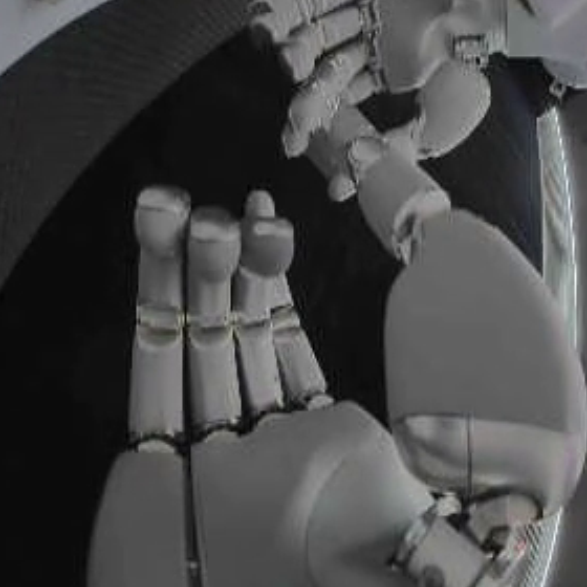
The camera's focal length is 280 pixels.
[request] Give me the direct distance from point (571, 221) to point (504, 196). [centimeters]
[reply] 65.8
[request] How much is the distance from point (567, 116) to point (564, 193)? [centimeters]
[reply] 70.0
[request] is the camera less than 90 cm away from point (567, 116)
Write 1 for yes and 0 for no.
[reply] 0
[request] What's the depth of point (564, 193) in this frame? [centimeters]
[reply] 127.2
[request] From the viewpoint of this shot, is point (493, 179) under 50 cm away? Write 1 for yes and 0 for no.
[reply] 0
